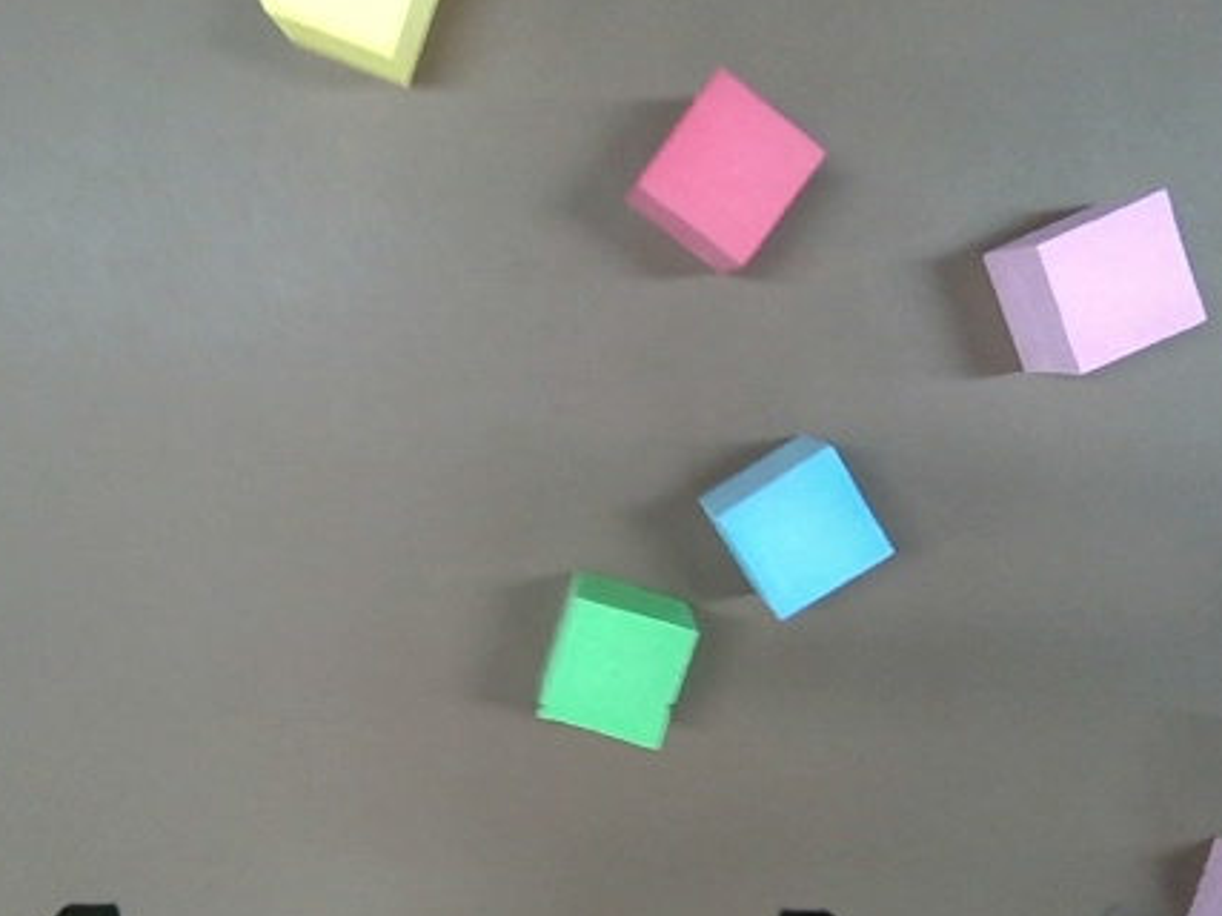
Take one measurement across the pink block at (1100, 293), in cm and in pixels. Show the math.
Real size ≈ 6.6 cm
Edges: (1072, 217), (1124, 357)
Apparent size = √((1124 − 1072)² + (357 − 217)²) = 149 px
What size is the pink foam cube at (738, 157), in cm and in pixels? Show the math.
Real size ≈ 6.7 cm
Edges: (678, 238), (774, 110)
Apparent size = √((774 − 678)² + (238 − 110)²) = 160 px
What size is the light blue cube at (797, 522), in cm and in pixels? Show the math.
Real size ≈ 6.9 cm
Edges: (760, 462), (836, 587)
Apparent size = √((836 − 760)² + (587 − 462)²) = 146 px
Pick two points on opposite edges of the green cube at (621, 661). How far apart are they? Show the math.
Real size ≈ 6.3 cm
Edges: (553, 641), (682, 679)
Apparent size = √((682 − 553)² + (679 − 641)²) = 134 px
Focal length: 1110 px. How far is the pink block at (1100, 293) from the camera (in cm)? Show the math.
Depth = focal length × real size / apparent size = 1110 × 6.6 / 149 = 49.2 cm
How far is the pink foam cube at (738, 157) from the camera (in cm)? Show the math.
Depth = focal length × real size / apparent size = 1110 × 6.7 / 160 = 46.5 cm
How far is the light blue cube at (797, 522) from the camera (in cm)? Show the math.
Depth = focal length × real size / apparent size = 1110 × 6.9 / 146 = 52.5 cm
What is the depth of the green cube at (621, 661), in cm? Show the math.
Depth = focal length × real size / apparent size = 1110 × 6.3 / 134 = 52.2 cm
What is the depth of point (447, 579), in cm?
57.9
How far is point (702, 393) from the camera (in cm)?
55.8
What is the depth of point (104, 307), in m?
0.556
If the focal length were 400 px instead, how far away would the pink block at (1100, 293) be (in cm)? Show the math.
Depth = focal length × real size / apparent size = 400 × 6.6 / 149 = 17.7 cm
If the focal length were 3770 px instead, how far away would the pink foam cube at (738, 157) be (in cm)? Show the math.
Depth = focal length × real size / apparent size = 3770 × 6.7 / 160 = 157.9 cm
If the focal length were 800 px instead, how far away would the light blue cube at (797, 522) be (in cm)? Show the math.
Depth = focal length × real size / apparent size = 800 × 6.9 / 146 = 37.8 cm
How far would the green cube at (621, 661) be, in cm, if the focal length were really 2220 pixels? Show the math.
Depth = focal length × real size / apparent size = 2220 × 6.3 / 134 = 104.4 cm
